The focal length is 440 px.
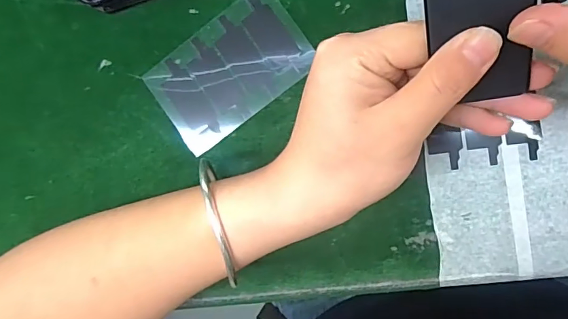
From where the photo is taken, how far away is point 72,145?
297mm

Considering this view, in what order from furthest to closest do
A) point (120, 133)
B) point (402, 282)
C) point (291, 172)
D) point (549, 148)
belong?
1. point (120, 133)
2. point (402, 282)
3. point (549, 148)
4. point (291, 172)

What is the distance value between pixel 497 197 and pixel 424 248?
0.163 ft

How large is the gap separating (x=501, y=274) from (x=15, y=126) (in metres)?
0.311

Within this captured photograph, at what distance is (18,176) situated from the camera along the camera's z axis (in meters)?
0.310

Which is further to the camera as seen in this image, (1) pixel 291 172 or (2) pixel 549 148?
(2) pixel 549 148

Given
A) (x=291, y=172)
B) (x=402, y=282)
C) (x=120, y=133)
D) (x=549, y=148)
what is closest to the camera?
(x=291, y=172)

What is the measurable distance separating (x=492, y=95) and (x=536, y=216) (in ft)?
0.321

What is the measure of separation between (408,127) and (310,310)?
0.363 metres

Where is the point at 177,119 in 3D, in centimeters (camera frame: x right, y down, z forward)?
(-6.3, -2.5, 27.7)

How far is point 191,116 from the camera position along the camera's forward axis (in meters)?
0.275

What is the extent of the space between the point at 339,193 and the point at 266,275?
11.0cm

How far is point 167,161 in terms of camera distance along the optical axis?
0.923 ft

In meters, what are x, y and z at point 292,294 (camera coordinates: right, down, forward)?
(0.006, 0.080, 0.270)

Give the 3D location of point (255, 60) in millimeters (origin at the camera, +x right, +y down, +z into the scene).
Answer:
(-16, -60, 263)

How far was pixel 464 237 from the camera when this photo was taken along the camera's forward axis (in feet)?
0.797

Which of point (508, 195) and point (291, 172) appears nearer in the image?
point (291, 172)

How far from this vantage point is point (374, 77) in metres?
0.168

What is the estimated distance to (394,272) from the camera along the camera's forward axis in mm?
255

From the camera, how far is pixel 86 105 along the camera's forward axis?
290mm

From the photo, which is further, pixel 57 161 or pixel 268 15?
pixel 57 161

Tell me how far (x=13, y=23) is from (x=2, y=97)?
0.048m

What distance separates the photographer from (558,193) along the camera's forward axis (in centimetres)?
22.9
